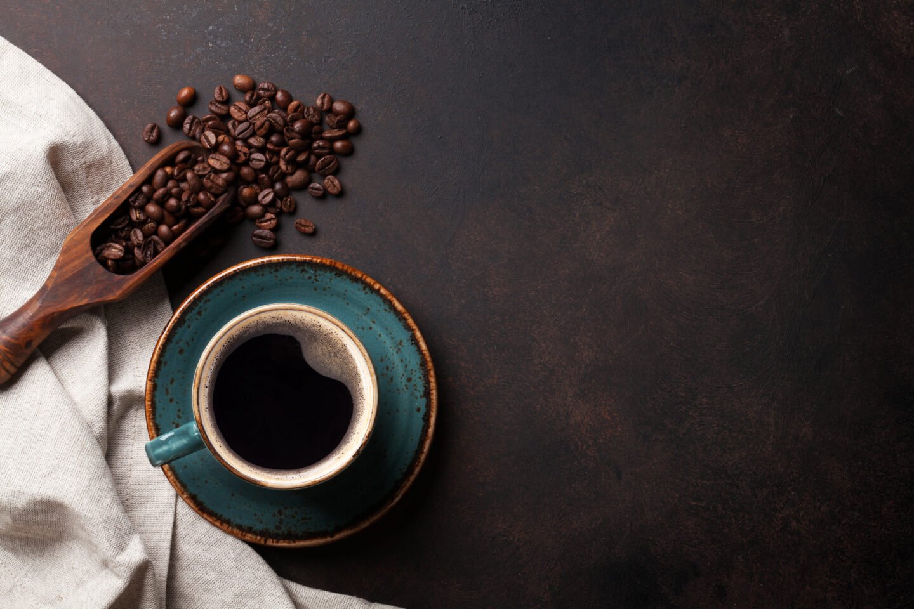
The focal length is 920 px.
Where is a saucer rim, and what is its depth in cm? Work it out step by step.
Pixel: (416, 459)
Endpoints: (254, 259), (339, 538)
Size in pixels = sqrt((339 - 254)^2 + (538 - 259)^2) = 292 px
Physical size ≈ 15.3 cm
Distance = focal length * physical size / size in pixels = 920 * 15.3 / 292 = 48.2 cm
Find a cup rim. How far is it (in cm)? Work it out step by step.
Pixel: (284, 483)
Endpoints: (238, 315), (330, 478)
Size in pixels = sqrt((330 - 238)^2 + (478 - 315)^2) = 187 px
Physical size ≈ 8.8 cm
Distance = focal length * physical size / size in pixels = 920 * 8.8 / 187 = 43.3 cm
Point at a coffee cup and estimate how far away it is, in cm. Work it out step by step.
Pixel: (278, 398)
Endpoints: (147, 455), (370, 360)
Size in pixels = sqrt((370 - 147)^2 + (455 - 360)^2) = 242 px
Physical size ≈ 11.7 cm
Distance = focal length * physical size / size in pixels = 920 * 11.7 / 242 = 44.5 cm
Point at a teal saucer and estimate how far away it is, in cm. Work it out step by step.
Pixel: (390, 420)
Endpoints: (267, 259), (330, 540)
Size in pixels = sqrt((330 - 267)^2 + (540 - 259)^2) = 288 px
Physical size ≈ 15.1 cm
Distance = focal length * physical size / size in pixels = 920 * 15.1 / 288 = 48.2 cm
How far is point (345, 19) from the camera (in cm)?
53.7
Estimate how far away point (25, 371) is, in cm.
48.7
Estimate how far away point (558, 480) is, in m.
0.533
